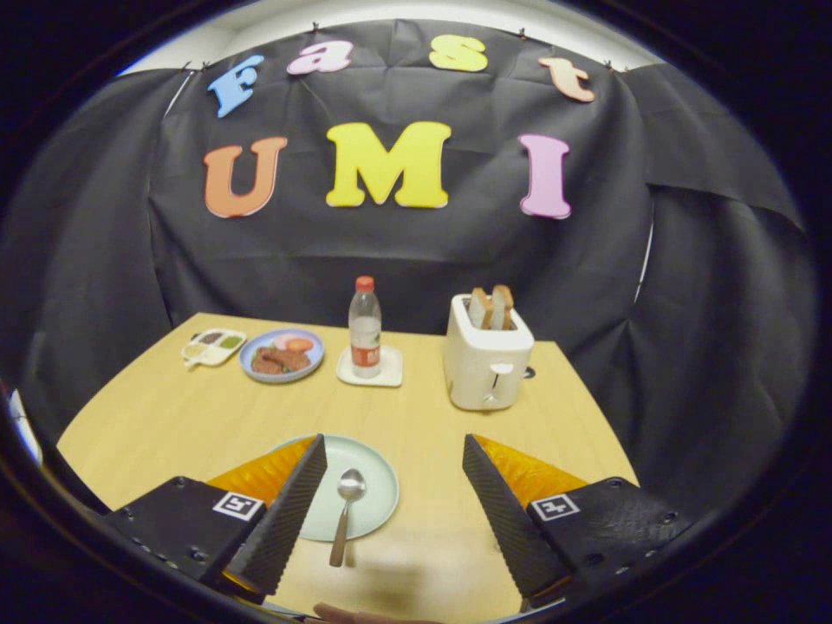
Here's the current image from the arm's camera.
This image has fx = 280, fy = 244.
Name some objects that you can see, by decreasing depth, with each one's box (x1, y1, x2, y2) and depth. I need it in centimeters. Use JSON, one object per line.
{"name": "colorful foam letter", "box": [204, 137, 287, 218], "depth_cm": 70.9}
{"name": "colorful foam letter", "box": [518, 134, 571, 219], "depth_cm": 66.2}
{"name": "colorful foam letter", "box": [326, 121, 451, 208], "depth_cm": 65.7}
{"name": "brown meat", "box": [264, 350, 311, 371], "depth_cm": 56.8}
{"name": "plastic bottle", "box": [348, 276, 381, 379], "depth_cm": 50.0}
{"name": "bread slice", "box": [490, 285, 514, 330], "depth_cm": 49.3}
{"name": "bread slice", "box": [468, 287, 494, 329], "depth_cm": 49.3}
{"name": "white toaster", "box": [444, 294, 534, 411], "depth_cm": 43.1}
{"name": "metal spoon", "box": [329, 468, 366, 567], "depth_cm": 31.4}
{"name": "light green plate", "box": [300, 435, 399, 542], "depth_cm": 27.5}

